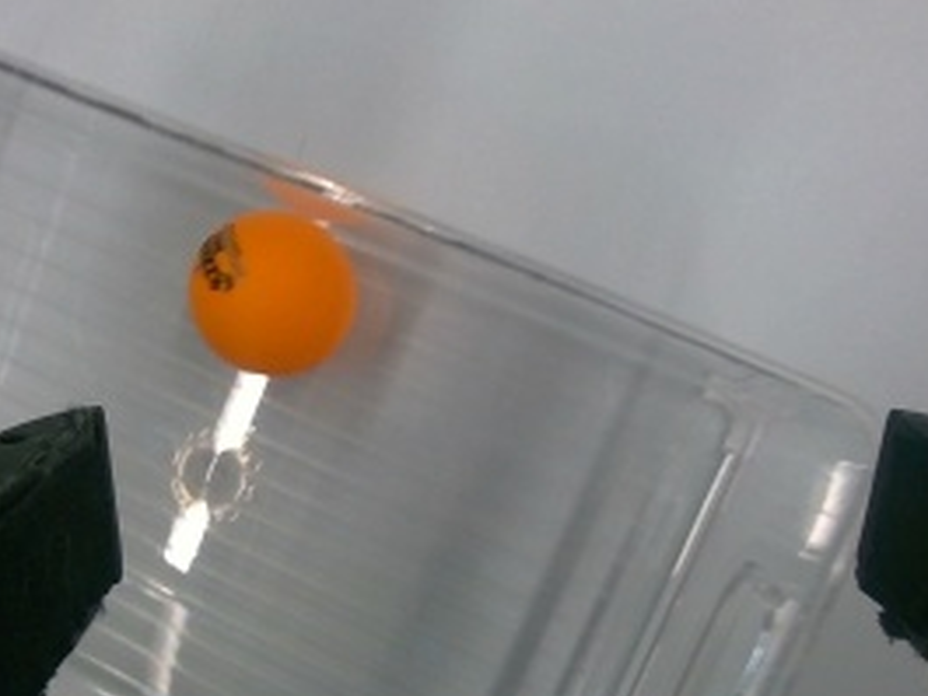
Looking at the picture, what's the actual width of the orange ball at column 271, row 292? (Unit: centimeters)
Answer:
3.8 cm
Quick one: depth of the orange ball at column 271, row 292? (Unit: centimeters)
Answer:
17.1 cm
